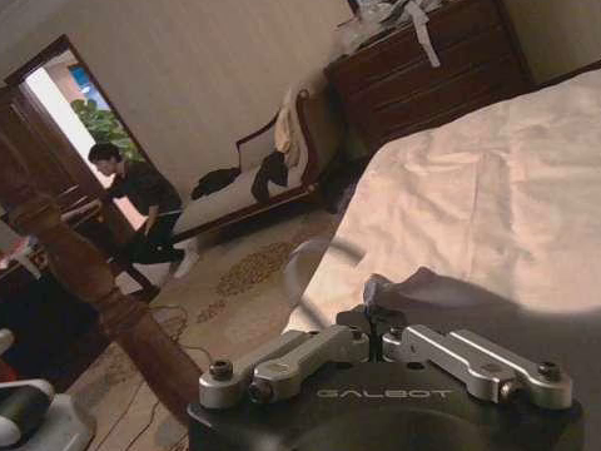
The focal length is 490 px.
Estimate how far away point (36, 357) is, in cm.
330.7
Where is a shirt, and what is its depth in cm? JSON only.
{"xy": [142, 183], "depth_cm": 382.9}
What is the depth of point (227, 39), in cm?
387.5
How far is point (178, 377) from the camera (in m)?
0.963
